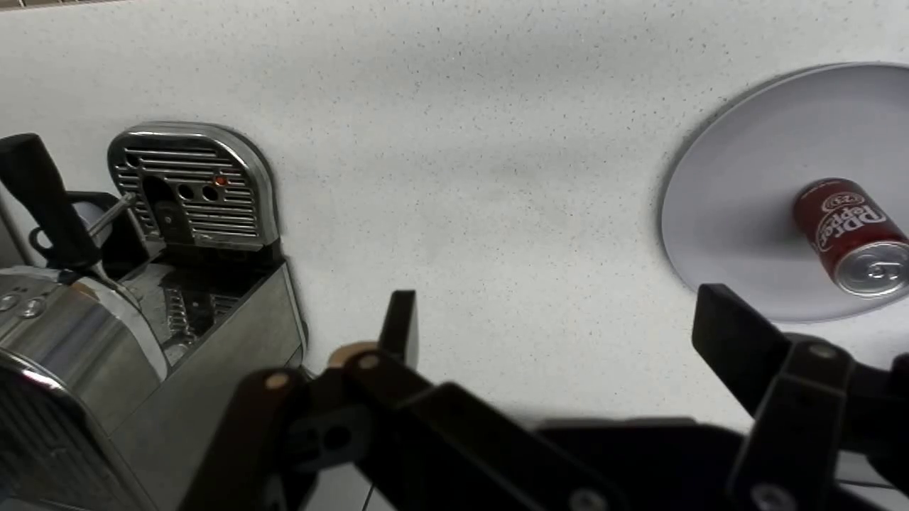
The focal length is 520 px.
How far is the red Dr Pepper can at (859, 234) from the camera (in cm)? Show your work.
Real span ≈ 6.1 cm
Edge pixels: (824, 267), (884, 212)
Span in pixels = √((884 - 824)² + (267 - 212)²) = 81 px
Depth = focal length × real span / span in pixels = 520 × 6.1 / 81 = 39.2 cm
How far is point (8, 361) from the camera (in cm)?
38.2
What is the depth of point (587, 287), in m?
0.589
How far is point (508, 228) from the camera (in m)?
0.569
